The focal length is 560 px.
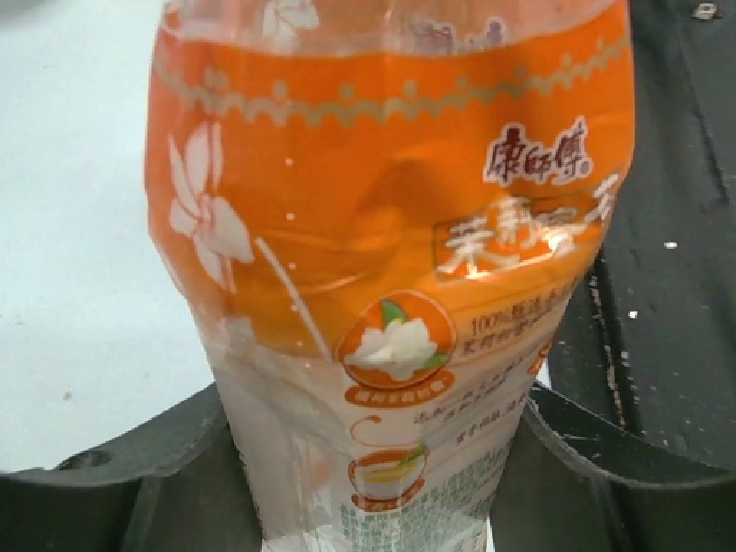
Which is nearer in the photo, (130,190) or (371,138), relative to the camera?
(371,138)

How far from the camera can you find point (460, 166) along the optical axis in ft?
0.196

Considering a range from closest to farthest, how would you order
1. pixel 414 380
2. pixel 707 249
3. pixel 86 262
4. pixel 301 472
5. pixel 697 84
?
pixel 414 380
pixel 301 472
pixel 707 249
pixel 697 84
pixel 86 262

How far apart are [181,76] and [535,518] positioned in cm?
8.1

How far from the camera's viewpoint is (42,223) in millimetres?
345

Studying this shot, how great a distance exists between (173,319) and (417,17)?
0.908 ft

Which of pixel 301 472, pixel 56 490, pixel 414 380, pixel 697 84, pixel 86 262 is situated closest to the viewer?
pixel 56 490

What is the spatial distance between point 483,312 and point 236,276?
30 mm

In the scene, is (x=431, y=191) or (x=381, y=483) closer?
(x=431, y=191)

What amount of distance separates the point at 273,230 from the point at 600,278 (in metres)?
0.231

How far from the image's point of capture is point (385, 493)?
88mm

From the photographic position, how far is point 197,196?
65 millimetres

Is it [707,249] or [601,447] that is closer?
[601,447]

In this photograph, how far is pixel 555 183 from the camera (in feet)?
0.211

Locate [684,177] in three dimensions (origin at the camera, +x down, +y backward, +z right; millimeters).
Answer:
(-47, -263, 152)

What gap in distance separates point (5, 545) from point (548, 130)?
0.211 feet

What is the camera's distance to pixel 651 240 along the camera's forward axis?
258 mm

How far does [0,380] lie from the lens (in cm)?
31.7

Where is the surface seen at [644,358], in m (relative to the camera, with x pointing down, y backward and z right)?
(0.037, -0.243, 0.123)

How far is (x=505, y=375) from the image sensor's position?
79 millimetres

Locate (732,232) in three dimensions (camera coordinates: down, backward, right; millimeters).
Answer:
(-20, -250, 167)

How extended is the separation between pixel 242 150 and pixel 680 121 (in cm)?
27.8

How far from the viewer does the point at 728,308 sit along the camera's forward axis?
240mm
